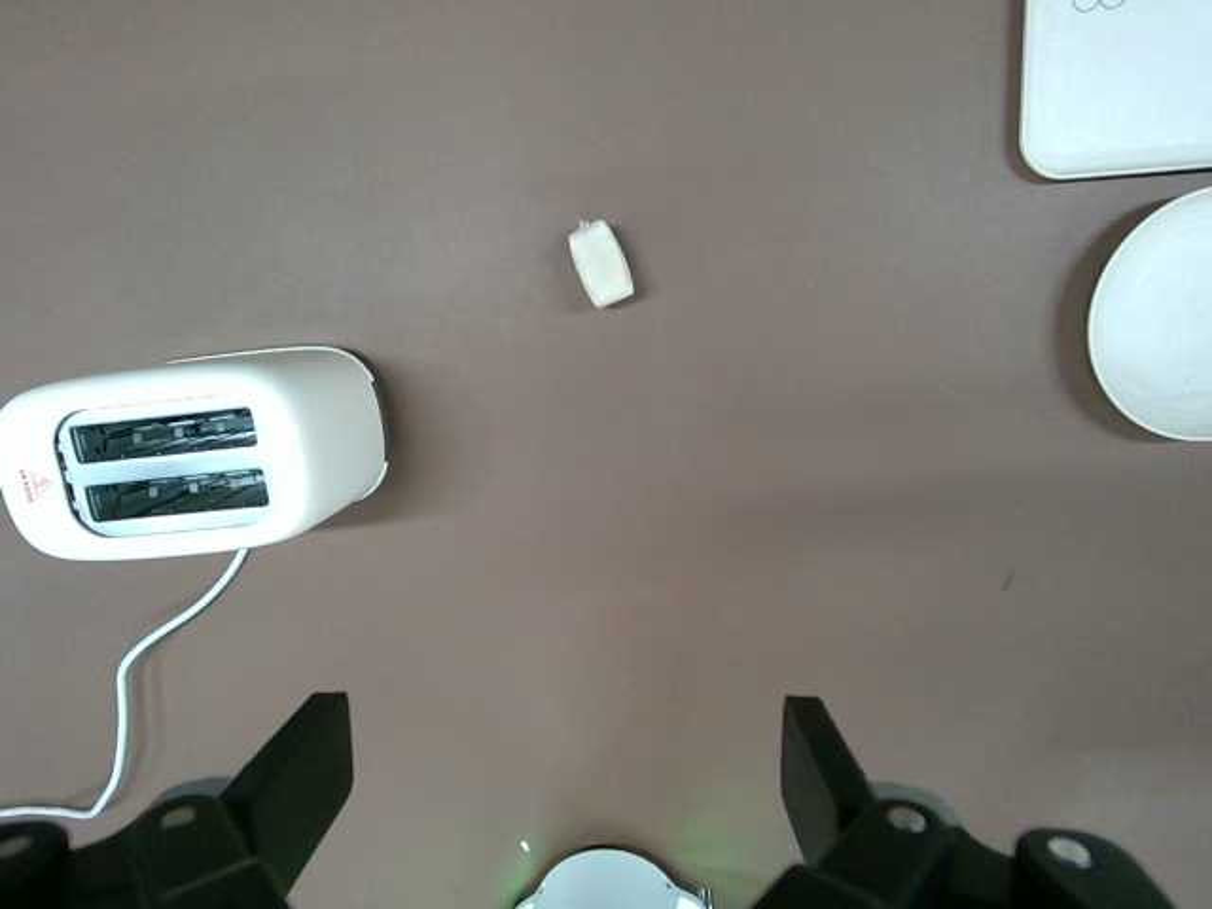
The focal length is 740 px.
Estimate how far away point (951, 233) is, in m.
0.593
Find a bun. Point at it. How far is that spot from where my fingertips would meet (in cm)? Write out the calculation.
Where the fingertips would meet: pixel (565, 740), depth ~ 16.4 cm
Bun: pixel (601, 262), depth ~ 57.9 cm
Ahead = object depth - fingertip depth = 57.9 - 16.4 = 41.5 cm
Right of the fingertips ~ 0.2 cm
Down from the fingertips ~ -22.0 cm
Straight-line distance = sqrt(ahead**2 + right**2 + down**2) = sqrt(41.5**2 + 0.2**2 + (-22.0)**2) = 47.0 cm
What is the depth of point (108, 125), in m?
0.601
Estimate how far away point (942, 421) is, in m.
0.623
